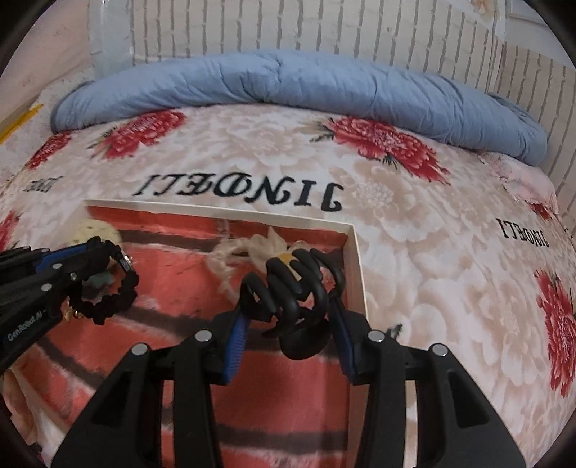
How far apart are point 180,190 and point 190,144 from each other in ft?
0.45

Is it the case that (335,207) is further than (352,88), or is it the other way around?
(352,88)

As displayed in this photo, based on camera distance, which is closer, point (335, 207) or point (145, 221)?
point (145, 221)

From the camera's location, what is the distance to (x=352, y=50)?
643 millimetres

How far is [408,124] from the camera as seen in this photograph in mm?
464

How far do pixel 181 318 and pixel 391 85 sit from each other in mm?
642

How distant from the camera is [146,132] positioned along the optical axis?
38.7 centimetres

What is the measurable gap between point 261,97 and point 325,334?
0.55 meters

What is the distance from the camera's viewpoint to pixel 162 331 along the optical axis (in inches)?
5.63

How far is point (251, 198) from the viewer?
252 millimetres

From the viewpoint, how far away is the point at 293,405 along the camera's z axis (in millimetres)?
119

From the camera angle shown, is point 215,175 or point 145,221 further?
point 215,175

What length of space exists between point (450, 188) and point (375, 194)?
17.9cm

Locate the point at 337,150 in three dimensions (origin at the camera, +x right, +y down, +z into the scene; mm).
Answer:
(80, -142, 342)

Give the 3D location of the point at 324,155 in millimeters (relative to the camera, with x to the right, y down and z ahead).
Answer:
(55, -126, 326)

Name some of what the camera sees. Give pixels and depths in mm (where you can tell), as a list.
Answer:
- black beaded bracelet [108,306]
- tray [355,259]: 175 mm

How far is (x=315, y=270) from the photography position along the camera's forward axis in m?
0.09

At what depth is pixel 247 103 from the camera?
497mm
